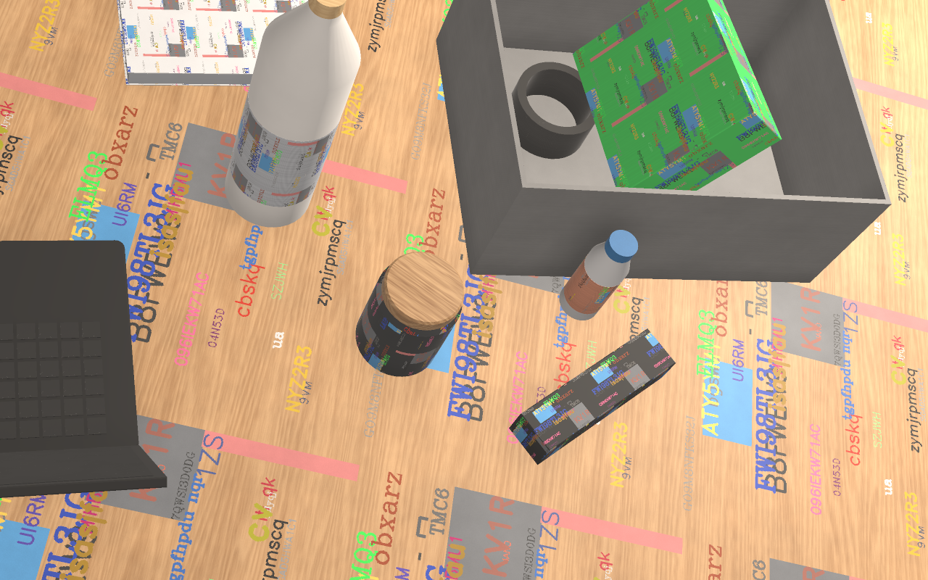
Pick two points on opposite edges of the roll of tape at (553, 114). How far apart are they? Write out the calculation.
Actual size ≈ 10.6 cm
Opposite edges: (545, 62), (561, 157)
Apparent size = √((561 − 545)² + (157 − 62)²) = 96 px
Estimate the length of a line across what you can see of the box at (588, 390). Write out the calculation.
Actual size ≈ 4.9 cm
Opposite edges: (578, 375), (606, 416)
Apparent size = √((606 − 578)² + (416 − 375)²) = 50 px
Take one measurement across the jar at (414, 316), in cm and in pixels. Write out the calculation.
Actual size ≈ 7.9 cm
Opposite edges: (371, 295), (448, 333)
Apparent size = √((448 − 371)² + (333 − 295)²) = 86 px
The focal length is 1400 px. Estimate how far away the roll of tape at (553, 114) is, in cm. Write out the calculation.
Distance from the camera = focal length × actual size ÷ apparent size = 1400 × 10.6 ÷ 96 = 154.6 cm
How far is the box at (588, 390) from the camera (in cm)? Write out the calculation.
Distance from the camera = focal length × actual size ÷ apparent size = 1400 × 4.9 ÷ 50 = 137.2 cm
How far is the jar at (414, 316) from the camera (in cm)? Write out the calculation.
Distance from the camera = focal length × actual size ÷ apparent size = 1400 × 7.9 ÷ 86 = 128.6 cm
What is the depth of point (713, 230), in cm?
142.3
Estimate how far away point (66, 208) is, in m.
1.346
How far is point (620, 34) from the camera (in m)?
1.503
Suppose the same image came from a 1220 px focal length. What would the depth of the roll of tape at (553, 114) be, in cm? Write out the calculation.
Distance from the camera = focal length × actual size ÷ apparent size = 1220 × 10.6 ÷ 96 = 134.7 cm
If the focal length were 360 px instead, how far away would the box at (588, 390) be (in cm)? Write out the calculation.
Distance from the camera = focal length × actual size ÷ apparent size = 360 × 4.9 ÷ 50 = 35.3 cm
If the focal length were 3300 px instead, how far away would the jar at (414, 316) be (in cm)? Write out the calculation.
Distance from the camera = focal length × actual size ÷ apparent size = 3300 × 7.9 ÷ 86 = 303.1 cm
